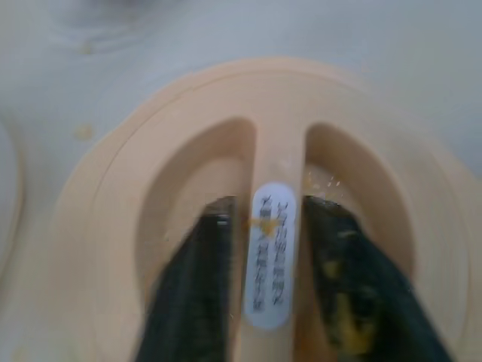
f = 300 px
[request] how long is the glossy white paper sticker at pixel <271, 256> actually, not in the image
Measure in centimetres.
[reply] 4.2 centimetres end to end.
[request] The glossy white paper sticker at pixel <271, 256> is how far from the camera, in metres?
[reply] Close to 0.083 metres.
